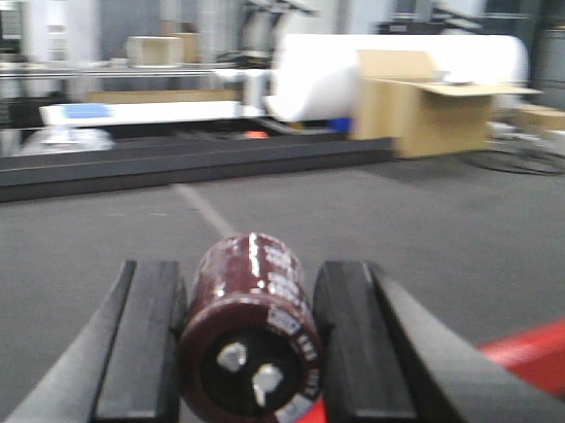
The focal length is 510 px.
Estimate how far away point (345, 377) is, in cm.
7.8
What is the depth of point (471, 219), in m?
1.020
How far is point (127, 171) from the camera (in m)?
1.298
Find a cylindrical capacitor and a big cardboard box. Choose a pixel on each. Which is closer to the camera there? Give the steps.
Cylindrical capacitor: pixel (250, 346), depth ~ 9.1 cm
Big cardboard box: pixel (430, 118), depth ~ 179.4 cm
Comparison: 9.1 < 179.4
Answer: cylindrical capacitor
